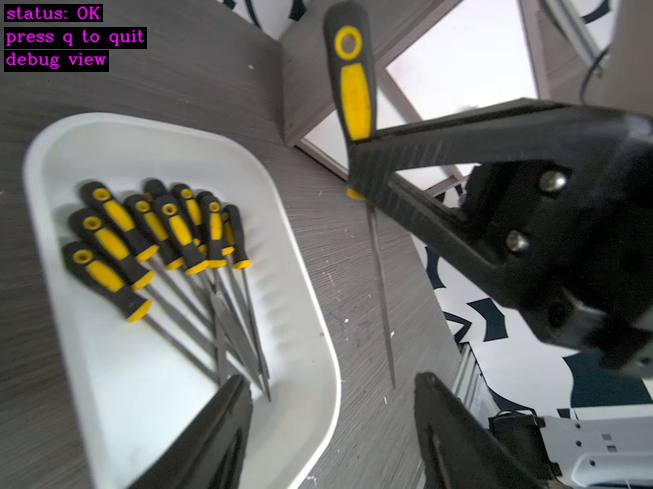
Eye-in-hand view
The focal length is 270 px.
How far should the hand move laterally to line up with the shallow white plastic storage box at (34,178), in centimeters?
14.3 cm to the left
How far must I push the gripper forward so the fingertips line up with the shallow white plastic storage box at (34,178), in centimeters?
~6.8 cm
